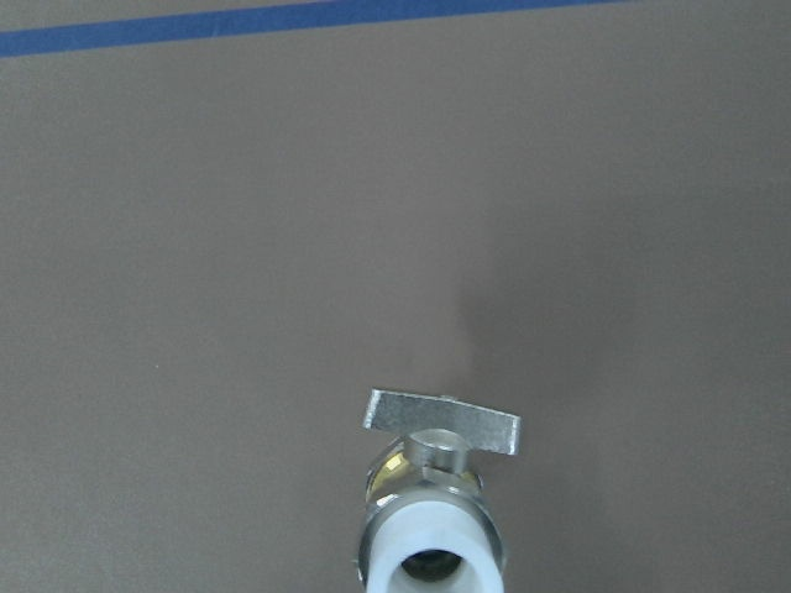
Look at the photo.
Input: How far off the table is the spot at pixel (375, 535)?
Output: It's 0.080 meters up.
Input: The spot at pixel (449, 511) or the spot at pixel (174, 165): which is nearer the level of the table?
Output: It's the spot at pixel (174, 165).
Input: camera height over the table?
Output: The camera is at 0.235 meters.
